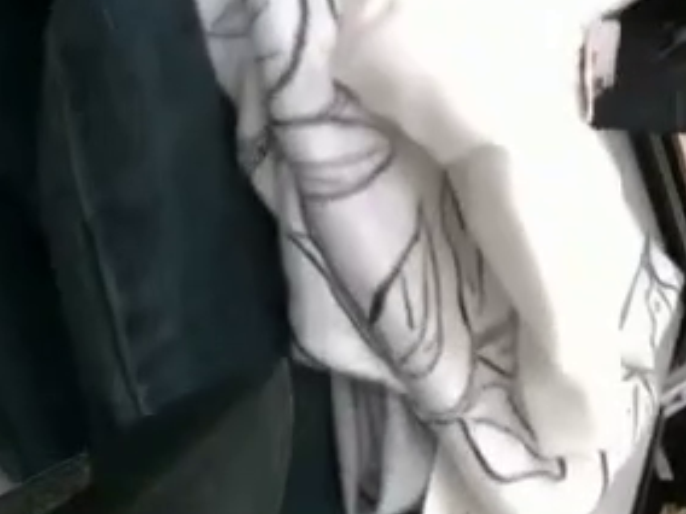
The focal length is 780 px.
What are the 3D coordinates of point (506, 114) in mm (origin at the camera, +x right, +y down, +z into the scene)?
(36, -32, 170)

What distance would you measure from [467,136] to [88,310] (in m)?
0.084

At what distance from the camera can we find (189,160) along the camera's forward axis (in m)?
0.167

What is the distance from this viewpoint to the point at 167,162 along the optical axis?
162mm

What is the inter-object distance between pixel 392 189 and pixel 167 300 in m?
0.054

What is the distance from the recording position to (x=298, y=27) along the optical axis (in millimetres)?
165

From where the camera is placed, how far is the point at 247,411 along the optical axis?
9.1 centimetres

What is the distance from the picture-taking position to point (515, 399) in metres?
0.199

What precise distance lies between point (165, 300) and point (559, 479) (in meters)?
0.116

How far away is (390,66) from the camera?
166 millimetres

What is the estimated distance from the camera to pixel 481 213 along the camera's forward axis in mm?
175

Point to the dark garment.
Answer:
[37, 179]

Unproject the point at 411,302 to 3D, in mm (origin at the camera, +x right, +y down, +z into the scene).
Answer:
(16, 11, 181)

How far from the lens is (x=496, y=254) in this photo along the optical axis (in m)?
0.178

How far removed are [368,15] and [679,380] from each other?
0.529m
